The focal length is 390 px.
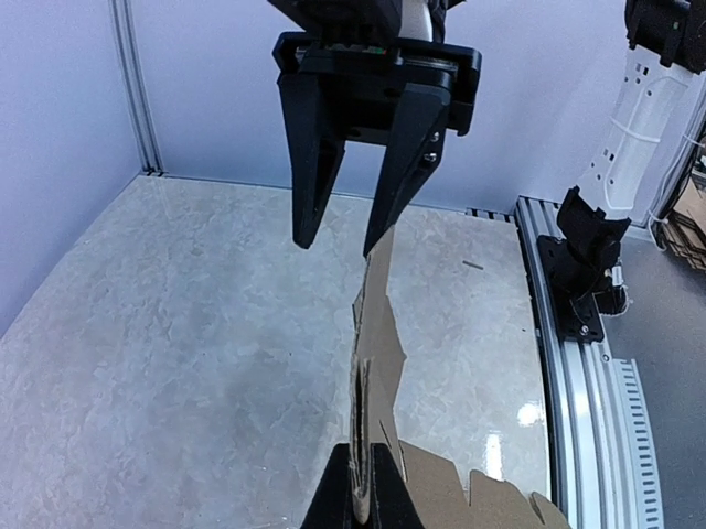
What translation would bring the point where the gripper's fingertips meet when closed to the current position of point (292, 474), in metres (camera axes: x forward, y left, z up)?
(0.228, 0.058, -0.142)

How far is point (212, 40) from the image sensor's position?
548mm

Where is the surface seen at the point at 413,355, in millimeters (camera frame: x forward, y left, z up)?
(424, -66, -100)

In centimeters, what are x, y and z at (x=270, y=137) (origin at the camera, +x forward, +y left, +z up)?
(66.1, 14.9, 22.9)

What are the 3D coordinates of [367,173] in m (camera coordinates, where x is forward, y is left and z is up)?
(0.669, -0.024, 0.160)

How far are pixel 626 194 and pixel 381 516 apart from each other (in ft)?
1.440

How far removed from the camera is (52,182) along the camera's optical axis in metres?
0.476

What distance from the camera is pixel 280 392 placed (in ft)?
1.256

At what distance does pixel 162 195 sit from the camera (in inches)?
24.60

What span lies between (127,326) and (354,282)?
29.7 cm

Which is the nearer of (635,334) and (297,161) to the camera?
(297,161)

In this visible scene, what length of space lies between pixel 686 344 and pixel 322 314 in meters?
0.540

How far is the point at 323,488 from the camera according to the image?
0.234 feet

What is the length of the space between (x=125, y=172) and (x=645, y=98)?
0.828 metres

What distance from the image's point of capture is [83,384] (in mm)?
361

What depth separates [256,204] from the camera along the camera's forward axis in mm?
610

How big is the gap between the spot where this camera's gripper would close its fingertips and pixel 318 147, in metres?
0.128

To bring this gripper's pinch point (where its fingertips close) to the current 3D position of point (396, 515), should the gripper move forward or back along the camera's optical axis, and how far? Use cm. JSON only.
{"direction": "back", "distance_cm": 3.3}

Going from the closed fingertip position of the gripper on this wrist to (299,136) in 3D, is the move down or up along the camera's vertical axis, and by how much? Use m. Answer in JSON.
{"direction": "up", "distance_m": 0.108}

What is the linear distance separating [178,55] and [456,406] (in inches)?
27.21

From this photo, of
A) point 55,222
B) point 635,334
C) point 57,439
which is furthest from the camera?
point 55,222

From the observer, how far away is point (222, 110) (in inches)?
25.11

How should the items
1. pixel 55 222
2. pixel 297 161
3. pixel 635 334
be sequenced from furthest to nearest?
pixel 55 222 → pixel 635 334 → pixel 297 161

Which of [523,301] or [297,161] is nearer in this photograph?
[297,161]

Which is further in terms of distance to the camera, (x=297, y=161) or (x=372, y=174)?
(x=372, y=174)

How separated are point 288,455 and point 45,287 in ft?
1.462

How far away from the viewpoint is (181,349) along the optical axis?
41.0 centimetres
